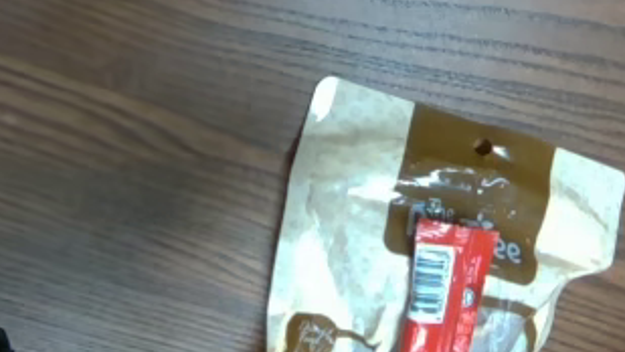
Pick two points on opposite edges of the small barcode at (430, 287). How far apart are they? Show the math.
True size ~ 3.3 cm
Opposite edges: (426, 323), (435, 245)
Size in pixels = sqrt((435 - 426)**2 + (323 - 245)**2) = 79 px
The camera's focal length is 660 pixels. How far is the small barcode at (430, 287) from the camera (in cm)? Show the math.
Depth = focal length * true size / size in pixels = 660 * 3.3 / 79 = 27.6 cm
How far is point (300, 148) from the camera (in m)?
0.28
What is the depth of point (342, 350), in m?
0.28
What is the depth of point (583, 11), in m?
0.29
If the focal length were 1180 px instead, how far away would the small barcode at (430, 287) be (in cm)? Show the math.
Depth = focal length * true size / size in pixels = 1180 * 3.3 / 79 = 49.3 cm
